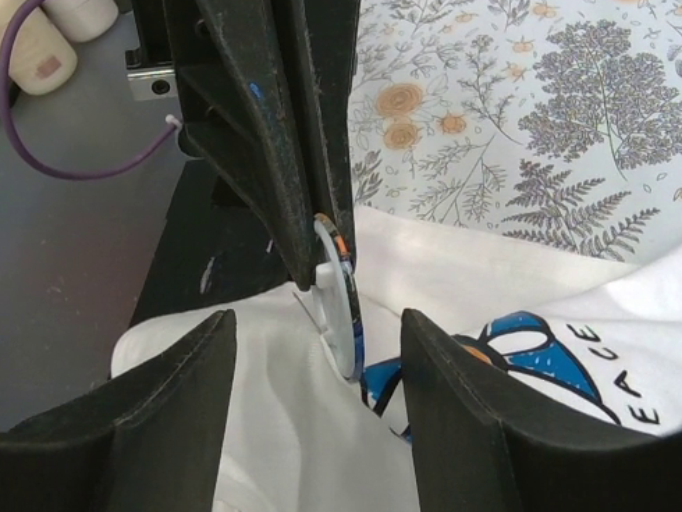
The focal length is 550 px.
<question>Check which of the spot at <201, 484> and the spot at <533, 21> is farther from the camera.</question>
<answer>the spot at <533, 21></answer>
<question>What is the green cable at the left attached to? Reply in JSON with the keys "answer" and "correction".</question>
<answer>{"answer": "The cable runs to the black gripper-like mechanism.", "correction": "The cable at the left is purple, not green."}</answer>
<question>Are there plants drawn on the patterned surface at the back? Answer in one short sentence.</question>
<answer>Yes, ferns and other plants are drawn on it.</answer>
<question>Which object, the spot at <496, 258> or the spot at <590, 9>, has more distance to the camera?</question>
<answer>the spot at <590, 9></answer>
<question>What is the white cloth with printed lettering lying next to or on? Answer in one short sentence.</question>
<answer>The white cloth is lying on the pale surface with the printed pattern.</answer>
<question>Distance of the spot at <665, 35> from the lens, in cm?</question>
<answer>about 39.9 cm</answer>
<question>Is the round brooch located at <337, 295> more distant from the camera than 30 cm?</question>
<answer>no</answer>
